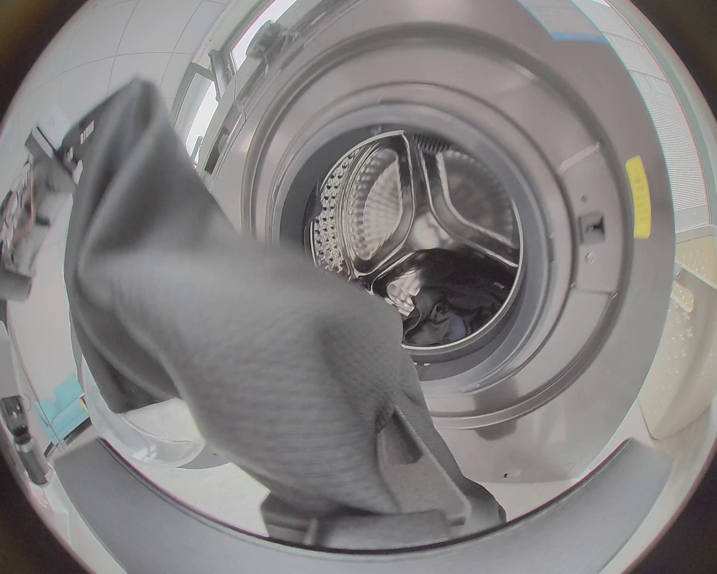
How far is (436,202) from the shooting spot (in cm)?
37.2

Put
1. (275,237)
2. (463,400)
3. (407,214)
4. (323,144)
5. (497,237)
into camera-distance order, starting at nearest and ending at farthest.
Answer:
1. (323,144)
2. (463,400)
3. (275,237)
4. (497,237)
5. (407,214)

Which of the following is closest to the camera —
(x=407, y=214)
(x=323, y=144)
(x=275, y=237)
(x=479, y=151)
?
(x=479, y=151)

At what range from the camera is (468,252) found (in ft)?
1.249

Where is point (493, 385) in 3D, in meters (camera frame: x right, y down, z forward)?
(0.139, 0.104, 0.162)

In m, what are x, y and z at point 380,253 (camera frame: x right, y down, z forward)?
(0.056, -0.084, 0.502)

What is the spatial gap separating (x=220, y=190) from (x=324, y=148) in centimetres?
24.1

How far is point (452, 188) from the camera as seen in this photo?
34.6 centimetres

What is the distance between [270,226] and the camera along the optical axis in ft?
0.808

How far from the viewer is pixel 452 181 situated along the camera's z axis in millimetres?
343

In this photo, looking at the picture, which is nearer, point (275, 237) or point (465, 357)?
point (465, 357)

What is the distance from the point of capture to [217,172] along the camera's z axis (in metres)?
0.261

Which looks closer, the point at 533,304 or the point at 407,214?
the point at 533,304

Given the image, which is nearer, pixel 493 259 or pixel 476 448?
pixel 476 448

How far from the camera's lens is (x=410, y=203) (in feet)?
1.319

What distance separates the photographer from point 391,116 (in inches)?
4.64

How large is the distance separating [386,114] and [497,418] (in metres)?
0.326

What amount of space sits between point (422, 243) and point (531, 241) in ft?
1.069

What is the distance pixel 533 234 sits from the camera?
0.341 ft

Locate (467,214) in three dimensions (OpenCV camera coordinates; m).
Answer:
(0.221, -0.146, 0.350)

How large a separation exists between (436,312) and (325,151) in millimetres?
287

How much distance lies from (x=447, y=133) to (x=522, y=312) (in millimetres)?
148

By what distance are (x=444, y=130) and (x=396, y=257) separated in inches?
14.88
